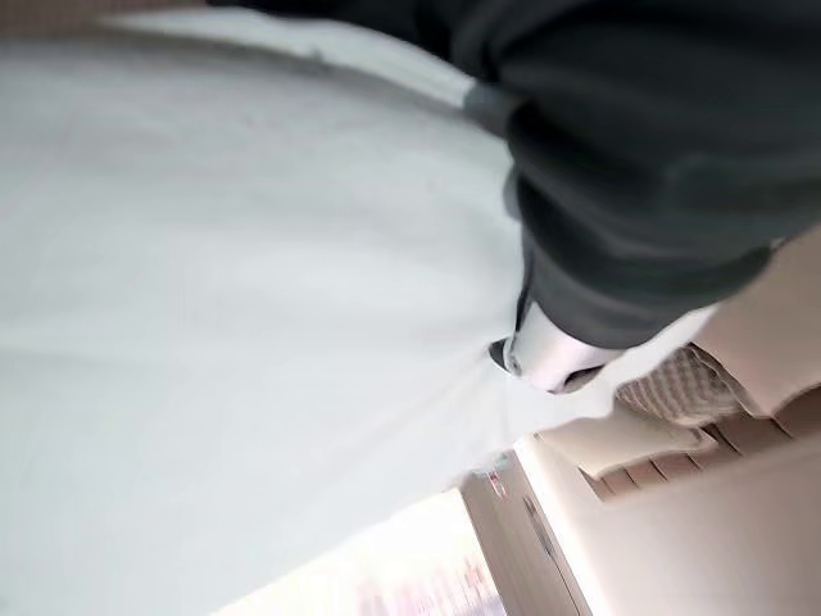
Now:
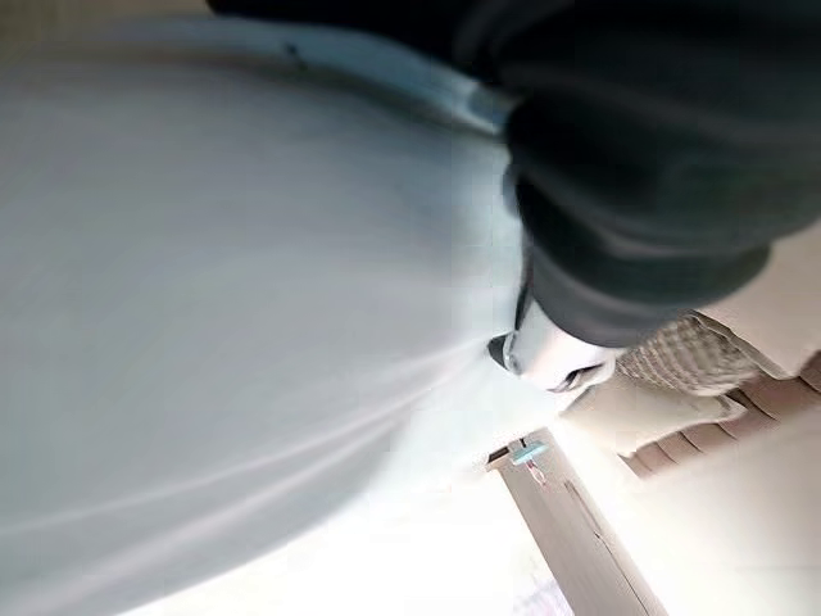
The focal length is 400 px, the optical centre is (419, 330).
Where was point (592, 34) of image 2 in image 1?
on the gripper
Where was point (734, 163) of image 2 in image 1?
on the gripper
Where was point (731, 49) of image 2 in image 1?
on the gripper
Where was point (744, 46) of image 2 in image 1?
on the gripper
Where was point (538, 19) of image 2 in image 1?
on the gripper
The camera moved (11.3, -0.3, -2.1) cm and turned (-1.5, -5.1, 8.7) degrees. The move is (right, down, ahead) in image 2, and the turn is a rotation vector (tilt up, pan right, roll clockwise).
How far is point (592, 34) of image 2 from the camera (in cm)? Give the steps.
In image 1: it moves with the camera, so can't triangulate
Depth ≈ 11.0 cm
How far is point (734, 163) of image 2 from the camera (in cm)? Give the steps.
In image 1: it moves with the camera, so can't triangulate
Depth ≈ 11.4 cm
